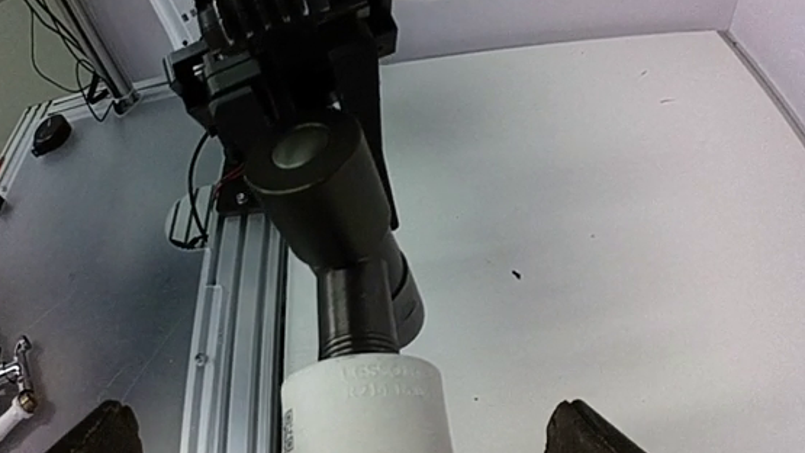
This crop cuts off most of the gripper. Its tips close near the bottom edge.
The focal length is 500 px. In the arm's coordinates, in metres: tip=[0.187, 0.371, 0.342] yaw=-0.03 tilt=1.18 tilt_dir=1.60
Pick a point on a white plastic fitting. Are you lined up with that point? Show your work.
White plastic fitting: at (367, 436)
Spot straight below the gripper: (367, 433)
Error right in the image ≈ 0.001 m
Error up in the image ≈ -0.002 m
Image right, in the arm's axes = (cos(yaw), sin(yaw)) = (cos(-0.03), sin(-0.03)) = (1.000, -0.030)
Image up, in the arm's axes = (-sin(yaw), cos(yaw)) = (0.030, 1.000)
Move = error right × image right + error up × image up = 0.001 × (1.000, -0.030) + (-0.002) × (0.030, 1.000) = (0.001, -0.002) m
New position = tip + move = (0.187, 0.371) + (0.001, -0.002) = (0.188, 0.369) m
Distance to move = √(0.001² + (-0.002)²) = 0.002 m
Lined up (within 0.02 m)? 0.002 < 0.02, so yes
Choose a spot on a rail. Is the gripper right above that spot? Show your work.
Rail: at (229, 356)
Spot straight below the gripper: (367, 433)
Error right in the image ≈ -0.181 m
Error up in the image ≈ 0.155 m
Image right, in the arm's axes = (cos(yaw), sin(yaw)) = (cos(-0.03), sin(-0.03)) = (1.000, -0.030)
Image up, in the arm's axes = (-sin(yaw), cos(yaw)) = (0.030, 1.000)
Move = error right × image right + error up × image up = -0.181 × (1.000, -0.030) + 0.155 × (0.030, 1.000) = (-0.176, 0.160) m
New position = tip + move = (0.187, 0.371) + (-0.176, 0.160) = (0.011, 0.531) m
Distance to move = √((-0.176)² + 0.160²) = 0.238 m
Lined up (within 0.02 m)? 0.238 ≥ 0.02, so no
